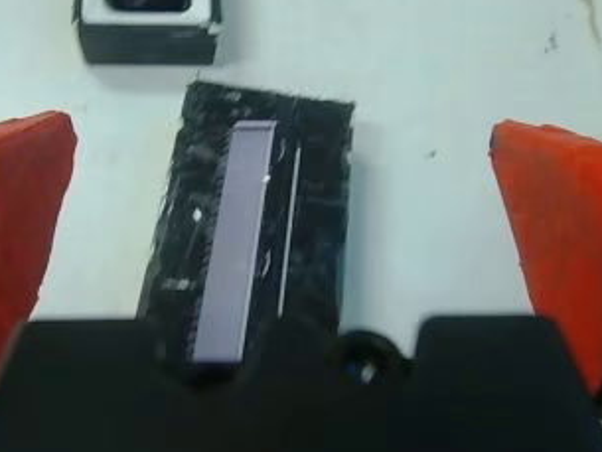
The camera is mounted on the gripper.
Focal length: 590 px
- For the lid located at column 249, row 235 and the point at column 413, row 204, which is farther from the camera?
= point at column 413, row 204
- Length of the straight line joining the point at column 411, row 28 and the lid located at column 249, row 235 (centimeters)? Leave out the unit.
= 12.2
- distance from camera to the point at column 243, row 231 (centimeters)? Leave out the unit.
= 16.3
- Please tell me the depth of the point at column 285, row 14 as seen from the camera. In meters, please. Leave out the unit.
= 0.227
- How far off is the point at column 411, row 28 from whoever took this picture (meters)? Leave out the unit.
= 0.233
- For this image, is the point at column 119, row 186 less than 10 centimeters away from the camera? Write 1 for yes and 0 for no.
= 0
